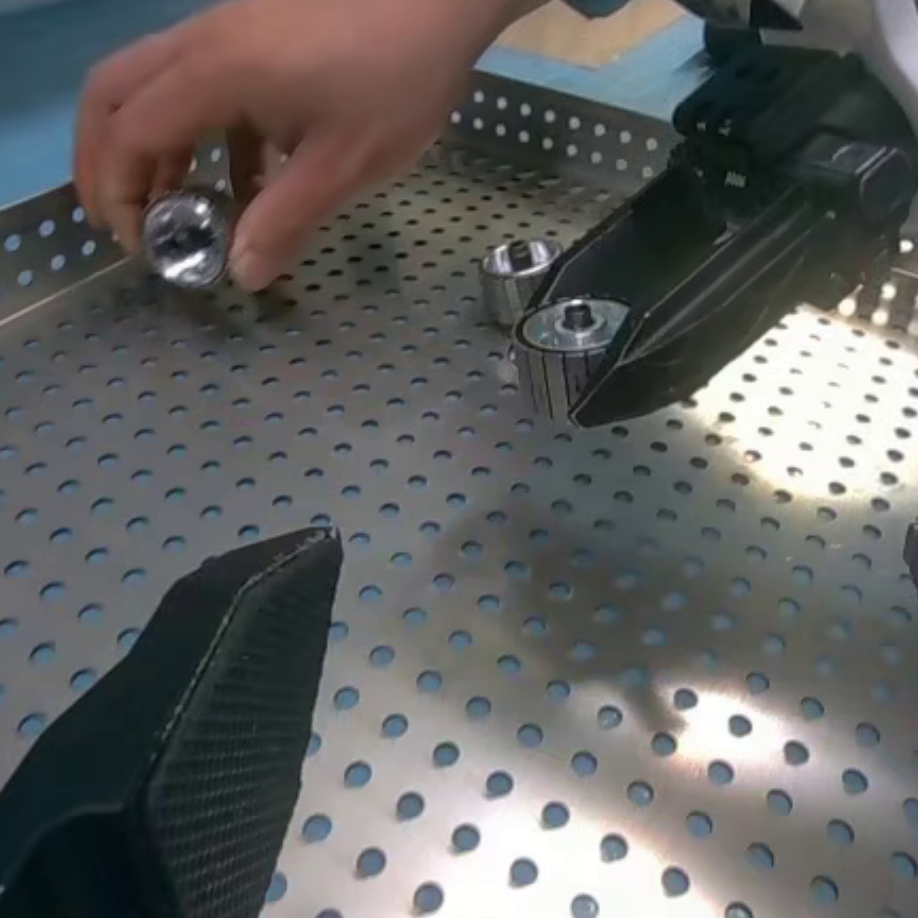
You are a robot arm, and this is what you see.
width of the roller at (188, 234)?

About 3.1 cm.

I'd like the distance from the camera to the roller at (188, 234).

Roughly 30.5 cm.

